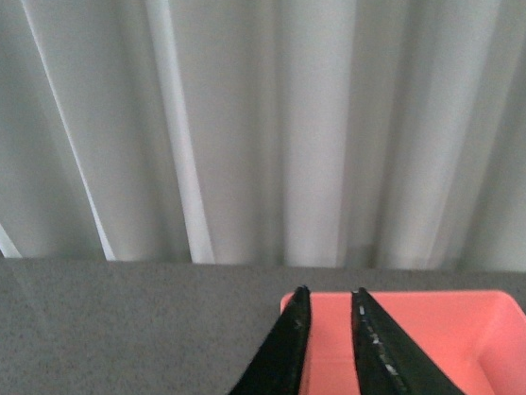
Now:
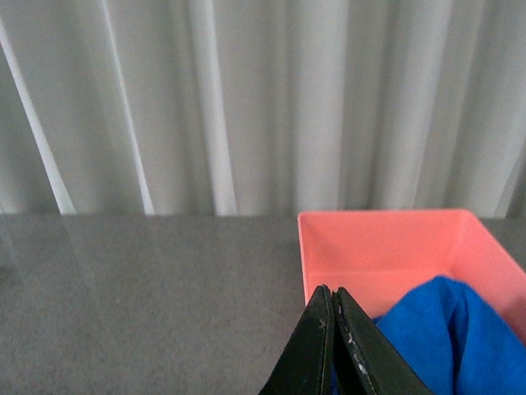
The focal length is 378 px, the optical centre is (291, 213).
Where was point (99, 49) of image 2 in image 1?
[33, 63]
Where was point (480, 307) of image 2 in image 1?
out of view
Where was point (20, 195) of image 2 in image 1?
out of view
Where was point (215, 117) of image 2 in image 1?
[184, 151]
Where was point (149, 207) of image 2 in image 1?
[109, 251]
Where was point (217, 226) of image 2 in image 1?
[189, 280]
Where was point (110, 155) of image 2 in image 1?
[60, 188]
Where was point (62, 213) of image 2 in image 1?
[5, 256]
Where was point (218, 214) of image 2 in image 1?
[193, 259]
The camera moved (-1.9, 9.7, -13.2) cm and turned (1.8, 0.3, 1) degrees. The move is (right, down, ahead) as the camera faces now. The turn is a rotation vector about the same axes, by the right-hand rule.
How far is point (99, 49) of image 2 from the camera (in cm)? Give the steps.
Same point in image 1: (33, 63)
Lens distortion: small
Without the rotation = (33, 63) rotated by (-1.8, -0.3, -1) degrees = (31, 81)
Shift in x = 31 - 99 = -68 px
Pixels from centre = 31 - 291 = -260 px
Depth = (focal length × move right - pixels from centre × move ahead) / shift = (378 × (-1.9) - (-260) × (-13.2)) / (-68) = (-718.2 - 3432) / (-68) = -4150.2 / (-68) = 61.0 cm
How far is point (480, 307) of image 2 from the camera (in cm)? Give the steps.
Same point in image 1: out of view, so can't triangulate
Depth ≈ 37.5 cm
